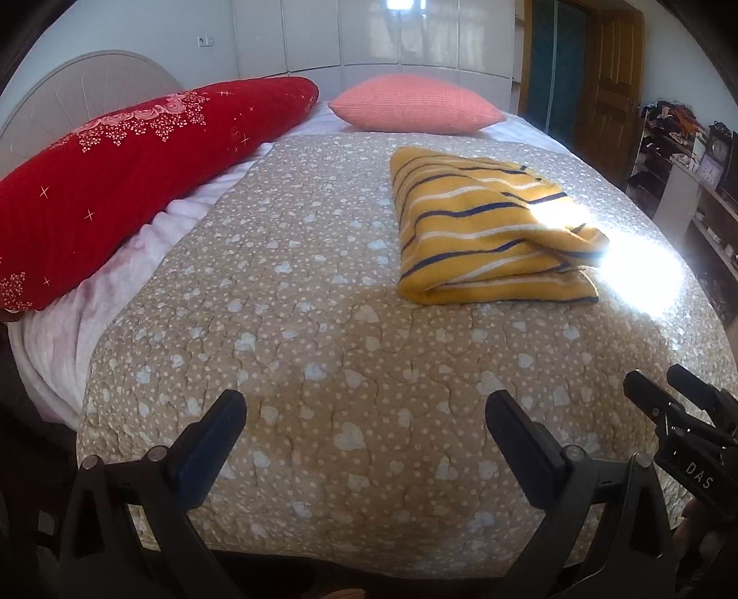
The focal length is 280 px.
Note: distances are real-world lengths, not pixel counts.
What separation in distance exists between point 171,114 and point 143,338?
0.425m

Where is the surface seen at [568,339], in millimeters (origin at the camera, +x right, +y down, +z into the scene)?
(170, 26, 193)

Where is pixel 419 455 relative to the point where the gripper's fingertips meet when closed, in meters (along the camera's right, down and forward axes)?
(0.032, 0.052, 0.021)

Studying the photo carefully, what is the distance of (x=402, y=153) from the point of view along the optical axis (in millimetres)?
363

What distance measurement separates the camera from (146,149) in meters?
0.304

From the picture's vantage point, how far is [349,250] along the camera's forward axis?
0.936 ft

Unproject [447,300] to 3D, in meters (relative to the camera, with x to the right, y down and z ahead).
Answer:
(0.065, -0.007, 0.223)

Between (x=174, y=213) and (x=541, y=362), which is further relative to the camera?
(x=174, y=213)

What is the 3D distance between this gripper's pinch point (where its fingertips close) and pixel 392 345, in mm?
75

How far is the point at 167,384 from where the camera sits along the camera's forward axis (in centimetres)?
17.6

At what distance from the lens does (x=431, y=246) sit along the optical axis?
0.211 m

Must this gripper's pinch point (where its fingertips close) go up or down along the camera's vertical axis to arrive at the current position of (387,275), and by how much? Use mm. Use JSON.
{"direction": "up", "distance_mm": 65}

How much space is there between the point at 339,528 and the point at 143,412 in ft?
0.560

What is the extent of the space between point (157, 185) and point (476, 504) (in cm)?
58.3

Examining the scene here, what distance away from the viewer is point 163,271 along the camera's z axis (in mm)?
274

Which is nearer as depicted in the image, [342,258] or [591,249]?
[591,249]

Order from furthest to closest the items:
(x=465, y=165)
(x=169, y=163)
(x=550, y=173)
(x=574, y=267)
1. (x=550, y=173)
2. (x=169, y=163)
3. (x=465, y=165)
4. (x=574, y=267)

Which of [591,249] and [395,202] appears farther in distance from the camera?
[395,202]

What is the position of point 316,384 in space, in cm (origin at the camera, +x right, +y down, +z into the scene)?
(-3.3, 5.0, 18.1)

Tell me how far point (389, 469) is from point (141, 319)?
0.856 feet

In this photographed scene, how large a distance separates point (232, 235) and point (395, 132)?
1.685 ft

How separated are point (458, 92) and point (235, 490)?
0.809 m

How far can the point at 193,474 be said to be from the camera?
0.060 metres

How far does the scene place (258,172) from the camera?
0.468 meters

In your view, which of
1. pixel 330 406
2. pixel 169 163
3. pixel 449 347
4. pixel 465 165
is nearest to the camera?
pixel 330 406

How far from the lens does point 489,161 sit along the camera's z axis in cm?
31.8

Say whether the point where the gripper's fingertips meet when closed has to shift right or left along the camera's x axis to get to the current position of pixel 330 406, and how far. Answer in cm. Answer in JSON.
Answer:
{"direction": "left", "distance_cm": 2.2}
